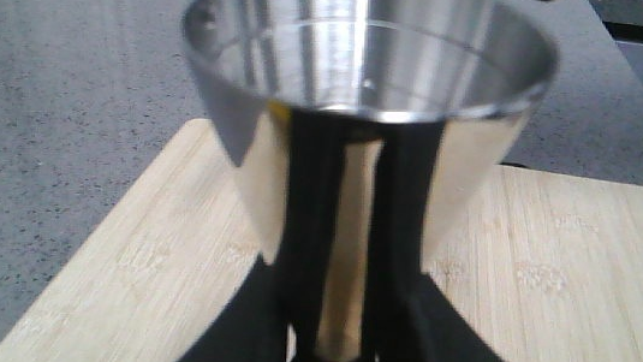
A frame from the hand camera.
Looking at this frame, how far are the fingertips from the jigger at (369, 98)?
approx. 4.4 cm
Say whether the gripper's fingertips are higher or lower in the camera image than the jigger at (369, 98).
lower
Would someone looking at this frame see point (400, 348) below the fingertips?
yes
